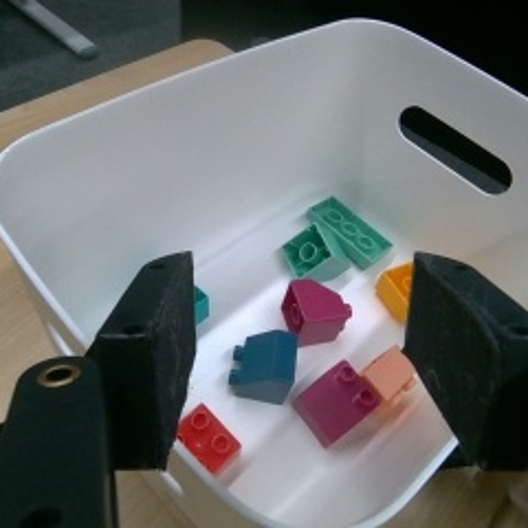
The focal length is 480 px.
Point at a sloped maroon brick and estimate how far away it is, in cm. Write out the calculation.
Pixel: (317, 311)
Opposite edges: (284, 297), (340, 331)
Span in the image = sqrt((340 - 284)^2 + (331 - 297)^2) = 66 px
True span: about 4.1 cm
Distance from the camera = focal length * true span / span in the image = 480 * 4.1 / 66 = 29.8 cm
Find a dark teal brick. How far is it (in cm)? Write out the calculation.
Pixel: (262, 366)
Opposite edges: (258, 399), (269, 331)
Span in the image = sqrt((269 - 258)^2 + (399 - 331)^2) = 69 px
True span: about 3.9 cm
Distance from the camera = focal length * true span / span in the image = 480 * 3.9 / 69 = 27.1 cm
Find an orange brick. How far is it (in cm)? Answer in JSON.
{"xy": [394, 289], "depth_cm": 32.0}
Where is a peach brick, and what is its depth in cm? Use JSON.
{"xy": [392, 370], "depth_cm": 27.0}
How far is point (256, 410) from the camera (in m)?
0.280
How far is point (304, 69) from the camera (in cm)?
28.5
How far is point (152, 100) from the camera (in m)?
0.215
